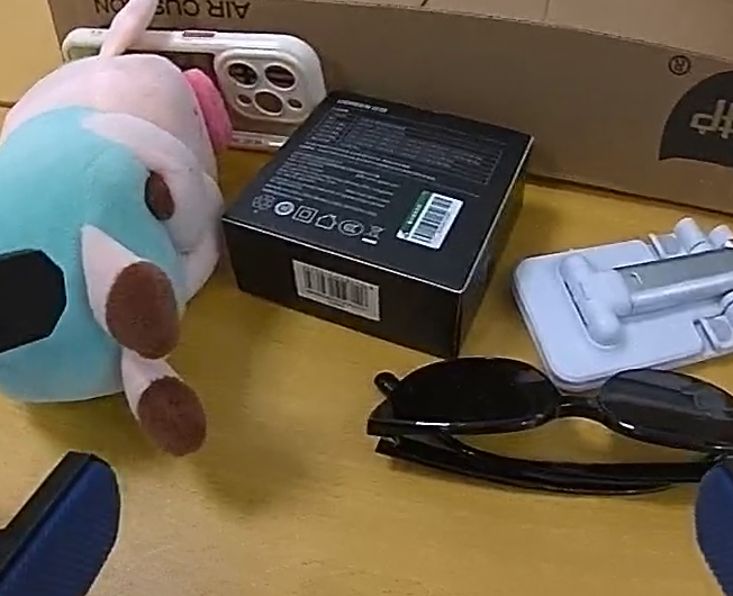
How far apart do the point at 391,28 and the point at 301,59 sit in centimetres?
4.2

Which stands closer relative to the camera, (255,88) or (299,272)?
(299,272)

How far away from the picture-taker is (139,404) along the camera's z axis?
20.7cm

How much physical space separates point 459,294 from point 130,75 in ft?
0.51

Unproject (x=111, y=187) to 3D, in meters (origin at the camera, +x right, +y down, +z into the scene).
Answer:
(-0.082, -0.035, 0.210)

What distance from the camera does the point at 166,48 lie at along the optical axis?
0.30 m

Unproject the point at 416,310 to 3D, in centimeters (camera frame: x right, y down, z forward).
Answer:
(1.8, 0.5, 25.1)

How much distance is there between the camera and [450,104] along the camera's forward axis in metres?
0.31

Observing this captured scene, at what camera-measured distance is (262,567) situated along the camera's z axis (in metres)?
0.21

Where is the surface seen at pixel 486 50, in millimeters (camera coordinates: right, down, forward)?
(52, -108, 284)

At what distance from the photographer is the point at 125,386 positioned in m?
0.21

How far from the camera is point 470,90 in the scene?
11.81 inches

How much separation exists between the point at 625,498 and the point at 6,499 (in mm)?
227

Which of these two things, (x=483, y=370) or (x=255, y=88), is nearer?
(x=483, y=370)

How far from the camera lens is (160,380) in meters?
0.21

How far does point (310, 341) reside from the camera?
0.28 m

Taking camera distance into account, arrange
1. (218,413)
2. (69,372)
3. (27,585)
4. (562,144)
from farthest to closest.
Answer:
(562,144)
(218,413)
(69,372)
(27,585)

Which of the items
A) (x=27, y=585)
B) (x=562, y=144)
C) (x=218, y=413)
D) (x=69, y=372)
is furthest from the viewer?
(x=562, y=144)

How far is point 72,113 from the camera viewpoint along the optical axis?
0.24 m

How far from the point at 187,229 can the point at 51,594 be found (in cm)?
18.0

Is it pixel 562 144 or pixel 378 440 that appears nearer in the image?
pixel 378 440

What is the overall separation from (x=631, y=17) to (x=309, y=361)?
34.8 centimetres

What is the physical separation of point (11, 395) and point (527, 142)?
9.15 inches
